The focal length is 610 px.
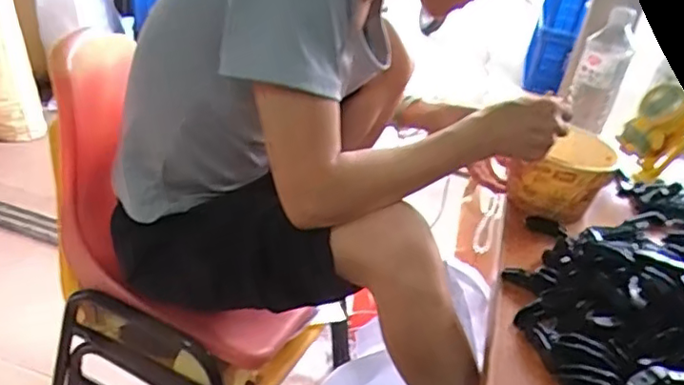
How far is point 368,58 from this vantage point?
0.725m

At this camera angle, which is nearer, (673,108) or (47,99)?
(673,108)

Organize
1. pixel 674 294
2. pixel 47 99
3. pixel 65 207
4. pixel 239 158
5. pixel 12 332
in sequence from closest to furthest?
1. pixel 674 294
2. pixel 239 158
3. pixel 65 207
4. pixel 12 332
5. pixel 47 99

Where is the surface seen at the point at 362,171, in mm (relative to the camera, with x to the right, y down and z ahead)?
(20, -21, 593)

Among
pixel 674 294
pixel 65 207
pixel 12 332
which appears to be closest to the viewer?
pixel 674 294

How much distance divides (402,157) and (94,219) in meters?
0.440

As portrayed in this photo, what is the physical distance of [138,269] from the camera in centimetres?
78.1

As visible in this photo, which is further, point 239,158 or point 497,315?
point 239,158

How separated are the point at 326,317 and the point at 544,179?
42.9 centimetres

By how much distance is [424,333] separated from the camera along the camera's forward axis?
634 millimetres

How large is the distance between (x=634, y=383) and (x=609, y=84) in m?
0.611

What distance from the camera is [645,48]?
966 mm

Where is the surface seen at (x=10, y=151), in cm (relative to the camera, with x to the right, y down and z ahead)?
(-100.7, -12.3, 185.0)

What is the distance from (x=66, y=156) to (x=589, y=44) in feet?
2.642

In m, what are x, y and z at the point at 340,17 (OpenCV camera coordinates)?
(-0.001, -0.176, 0.613)

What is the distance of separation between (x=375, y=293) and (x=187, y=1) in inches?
15.01

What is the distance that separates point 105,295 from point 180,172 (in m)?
0.232

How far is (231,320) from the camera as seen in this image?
2.569 feet

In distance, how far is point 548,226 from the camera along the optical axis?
73.5 cm

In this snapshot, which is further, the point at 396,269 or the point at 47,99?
the point at 47,99

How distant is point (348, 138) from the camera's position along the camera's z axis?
0.869 meters

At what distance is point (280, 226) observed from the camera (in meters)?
0.719

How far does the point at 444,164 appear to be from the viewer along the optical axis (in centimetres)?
63.6
